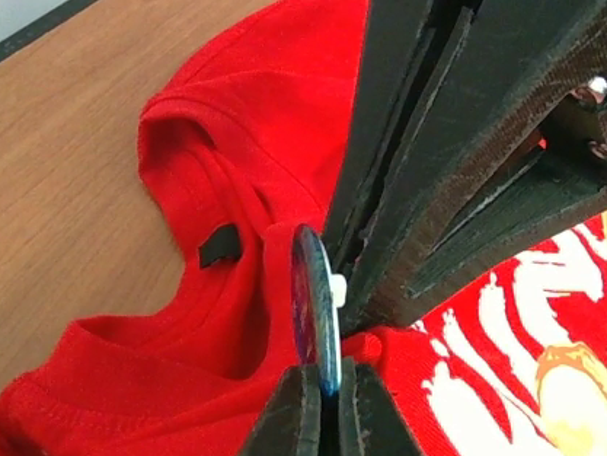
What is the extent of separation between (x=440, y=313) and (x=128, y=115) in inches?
6.86

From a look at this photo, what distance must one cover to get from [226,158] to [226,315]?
0.274 ft

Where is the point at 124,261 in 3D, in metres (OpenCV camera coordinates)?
(-0.071, 0.013, 0.230)

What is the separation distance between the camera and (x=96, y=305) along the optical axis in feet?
0.714

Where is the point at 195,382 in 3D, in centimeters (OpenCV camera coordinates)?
(-3.0, 4.3, 16.5)

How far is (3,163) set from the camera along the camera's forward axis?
0.253 meters

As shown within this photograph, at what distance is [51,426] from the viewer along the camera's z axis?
0.158 m

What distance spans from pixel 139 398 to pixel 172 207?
9.8 centimetres

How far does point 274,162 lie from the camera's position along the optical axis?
259 mm

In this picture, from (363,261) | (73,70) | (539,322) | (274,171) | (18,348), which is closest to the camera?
(363,261)

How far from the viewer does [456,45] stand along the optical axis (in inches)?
3.93

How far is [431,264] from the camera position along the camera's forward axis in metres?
0.116

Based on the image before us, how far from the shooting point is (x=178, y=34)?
12.66 inches

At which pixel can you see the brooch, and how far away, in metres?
(315, 312), 0.096 metres

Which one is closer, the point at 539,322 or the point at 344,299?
the point at 344,299

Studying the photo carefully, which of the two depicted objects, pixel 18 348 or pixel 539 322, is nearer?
pixel 18 348

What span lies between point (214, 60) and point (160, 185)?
82 millimetres

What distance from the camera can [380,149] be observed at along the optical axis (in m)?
0.106
